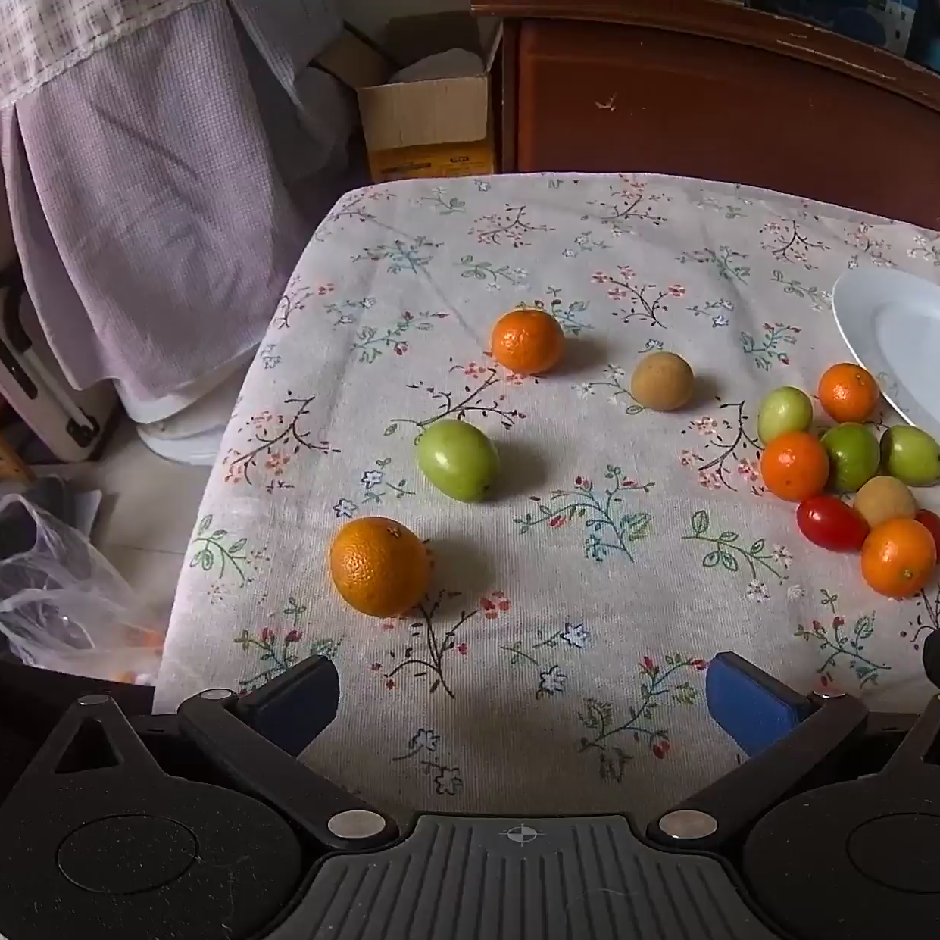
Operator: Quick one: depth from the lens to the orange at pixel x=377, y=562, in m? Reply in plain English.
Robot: The camera is separated from the orange at pixel x=377, y=562 by 0.175 m.
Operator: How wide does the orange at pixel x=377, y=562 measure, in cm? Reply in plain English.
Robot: From the image, the width of the orange at pixel x=377, y=562 is estimated at 3.4 cm.
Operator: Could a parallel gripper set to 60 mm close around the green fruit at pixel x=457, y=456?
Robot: Yes
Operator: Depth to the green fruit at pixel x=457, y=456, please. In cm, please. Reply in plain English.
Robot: The camera sees the green fruit at pixel x=457, y=456 at a depth of 20.8 cm.
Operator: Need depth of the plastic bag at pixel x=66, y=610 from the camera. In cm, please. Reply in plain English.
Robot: Measured from the camera, the plastic bag at pixel x=66, y=610 is 35.1 cm away.
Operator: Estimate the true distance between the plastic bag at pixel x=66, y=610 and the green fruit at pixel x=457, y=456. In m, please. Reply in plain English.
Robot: The direct distance between the plastic bag at pixel x=66, y=610 and the green fruit at pixel x=457, y=456 works out to 0.395 m.
